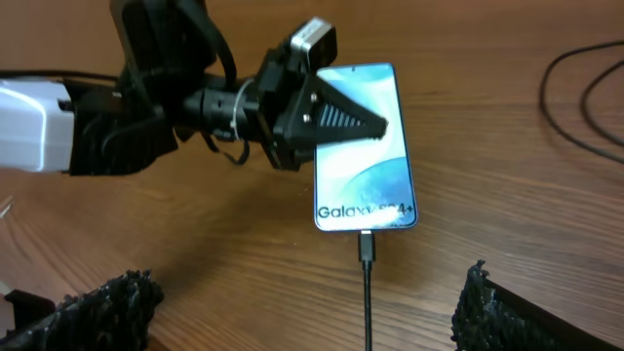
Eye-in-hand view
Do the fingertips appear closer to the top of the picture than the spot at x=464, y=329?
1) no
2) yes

2

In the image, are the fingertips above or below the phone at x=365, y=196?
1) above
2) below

2

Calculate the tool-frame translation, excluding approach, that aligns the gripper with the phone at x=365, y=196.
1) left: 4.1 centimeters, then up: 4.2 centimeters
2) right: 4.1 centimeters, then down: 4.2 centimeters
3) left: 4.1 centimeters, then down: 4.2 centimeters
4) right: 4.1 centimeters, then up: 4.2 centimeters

2

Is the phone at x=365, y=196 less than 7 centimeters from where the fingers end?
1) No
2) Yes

1

